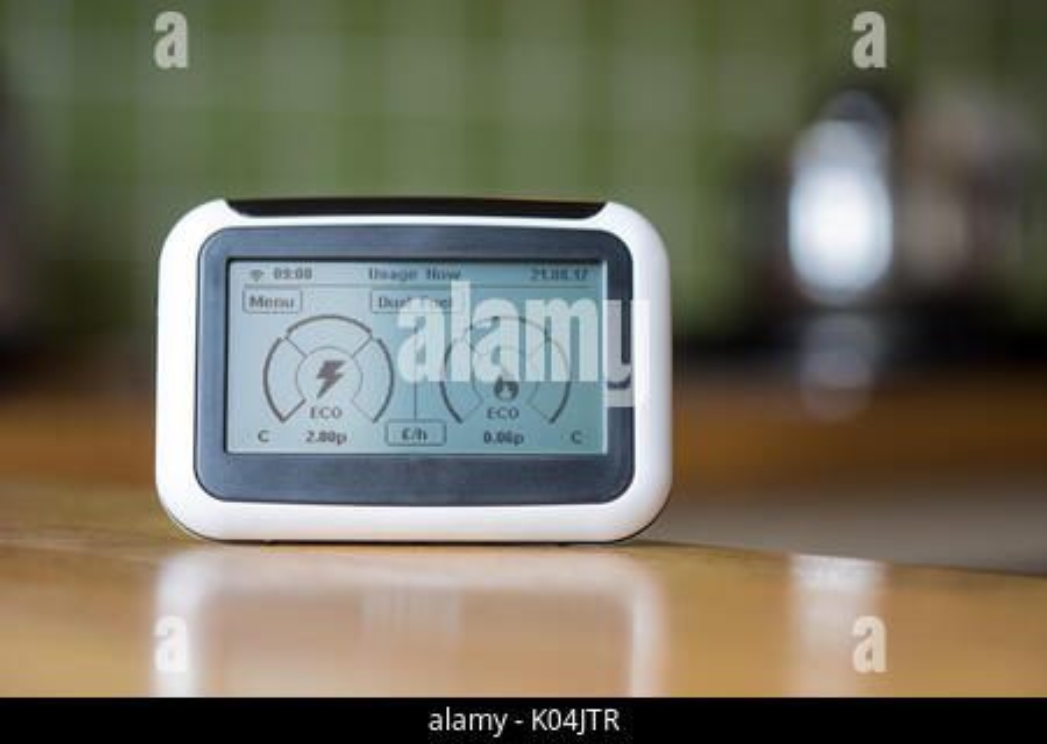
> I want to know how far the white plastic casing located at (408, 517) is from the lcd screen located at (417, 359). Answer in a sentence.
The real-world distance between the white plastic casing located at (408, 517) and the lcd screen located at (417, 359) is approximately 4 centimeters.
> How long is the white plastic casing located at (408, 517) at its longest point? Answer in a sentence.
Along its longest axis, the white plastic casing located at (408, 517) measures 12 centimeters.
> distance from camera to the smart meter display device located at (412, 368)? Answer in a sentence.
The smart meter display device located at (412, 368) lies at roughly 50 centimeters from the camera.
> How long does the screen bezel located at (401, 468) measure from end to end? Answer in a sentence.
Taking its longest dimension, the screen bezel located at (401, 468) measures about 11 centimeters.
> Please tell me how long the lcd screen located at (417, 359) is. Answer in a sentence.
Judging from the image, the lcd screen located at (417, 359) is about 9 centimeters long.
